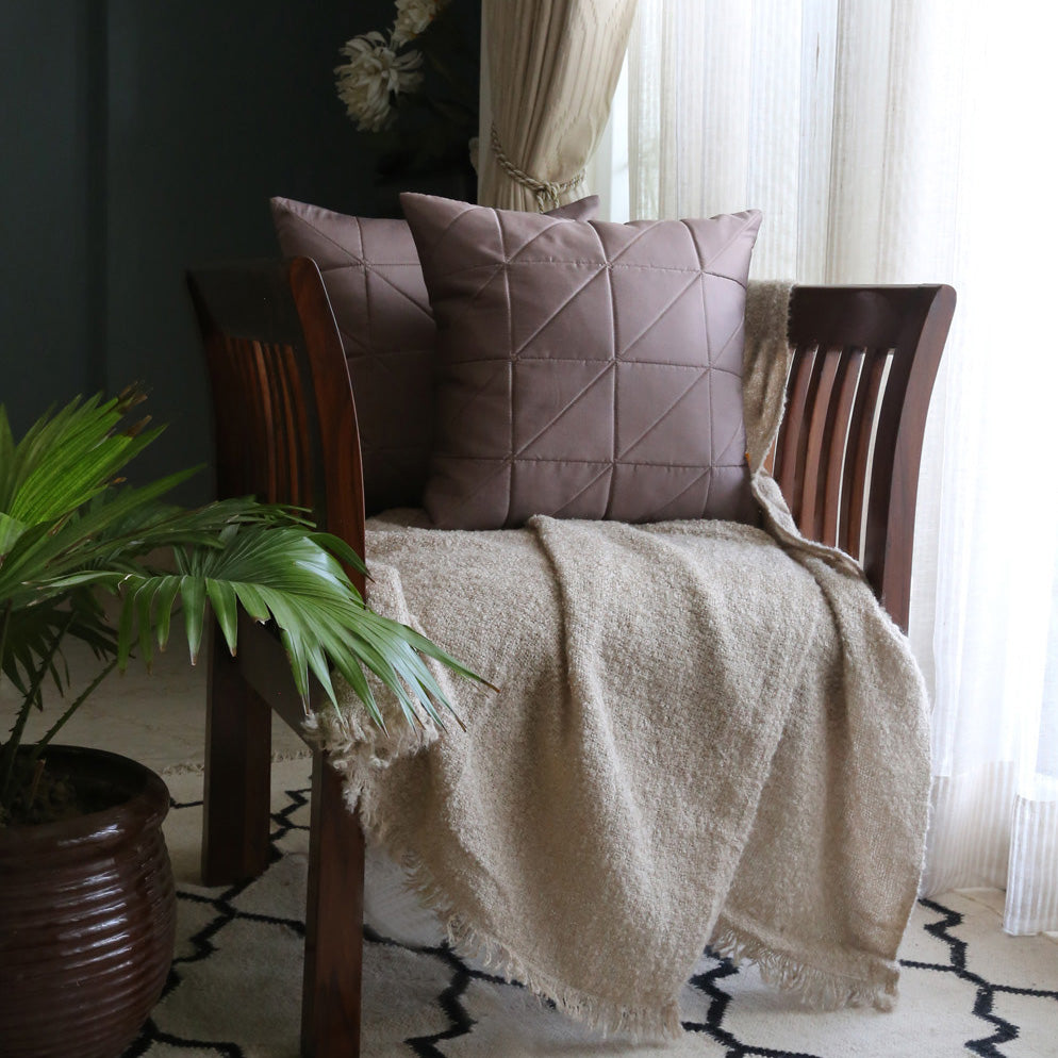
The point at (622, 903) has a depth from the camera of 2.11m.
The camera's distance to the beige knit throw blanket at (653, 747) comes out to 2.15m.
From the chair back slat at (838, 444) to the beige knit throw blanket at (653, 747) it is 0.54m.
The estimated depth of the mauve quilted cushion at (583, 366) from the camera is 2.38m.
The camera's distance to the chair leg at (234, 775) comes out to 2.57m.
The chair back slat at (838, 444) sits 2.47m from the camera.
The point at (856, 730) lies at roughly 2.21m from the camera.
The point at (699, 456) appears at a camera distance of 2.43m.
